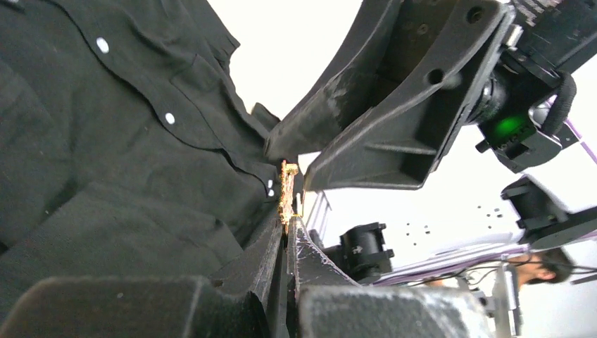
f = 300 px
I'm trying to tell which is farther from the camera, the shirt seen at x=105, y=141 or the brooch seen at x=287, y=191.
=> The shirt.
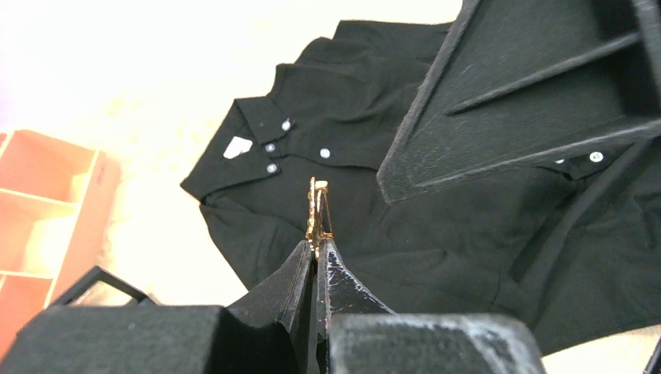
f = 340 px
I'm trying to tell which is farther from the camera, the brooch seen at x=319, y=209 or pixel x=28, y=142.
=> Pixel x=28, y=142.
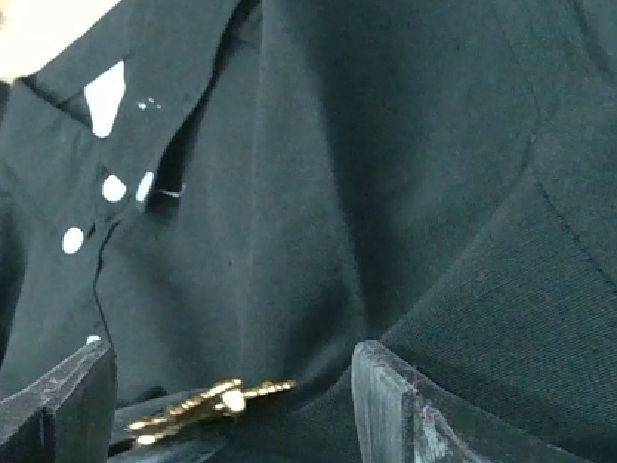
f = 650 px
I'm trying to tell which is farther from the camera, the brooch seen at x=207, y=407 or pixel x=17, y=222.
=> Pixel x=17, y=222.
